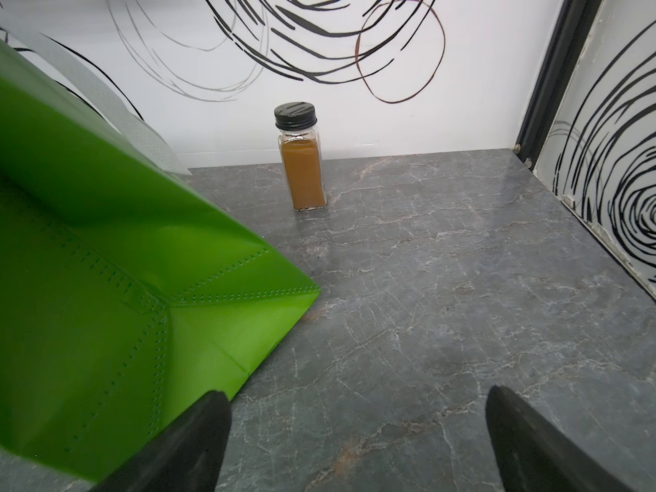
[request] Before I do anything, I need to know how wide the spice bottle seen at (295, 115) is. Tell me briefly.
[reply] Approximately 1.6 inches.
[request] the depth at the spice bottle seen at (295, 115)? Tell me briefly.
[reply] Approximately 10.7 inches.
